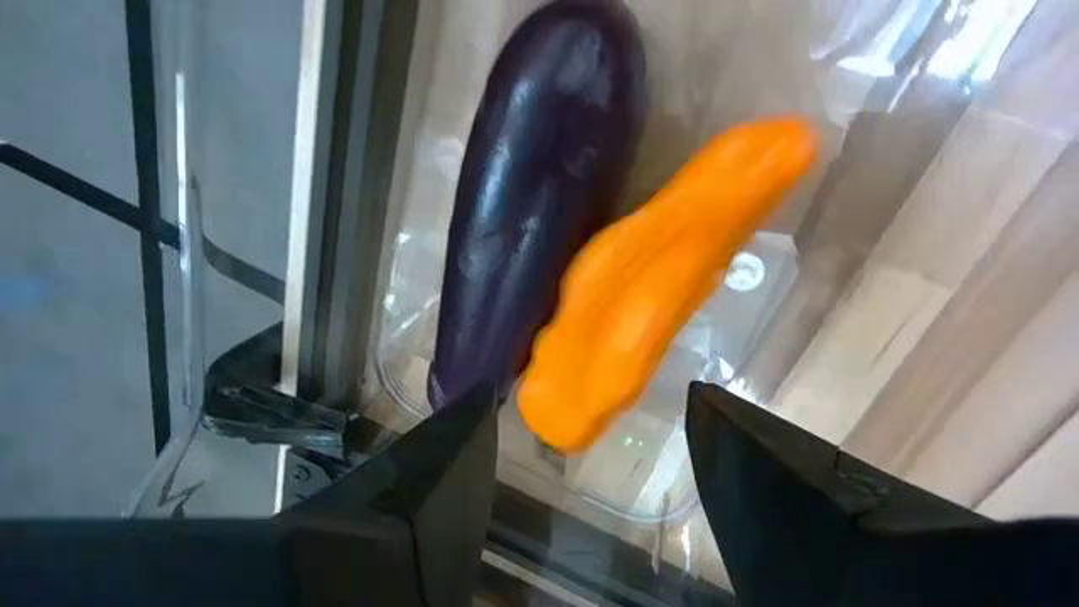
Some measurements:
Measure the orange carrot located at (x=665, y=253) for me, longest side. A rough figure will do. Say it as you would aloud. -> One hundred six millimetres.
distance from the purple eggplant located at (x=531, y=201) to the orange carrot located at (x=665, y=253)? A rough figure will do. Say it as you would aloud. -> Thirty-seven millimetres.
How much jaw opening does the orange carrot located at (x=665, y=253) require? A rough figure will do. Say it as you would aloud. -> Thirty-two millimetres.
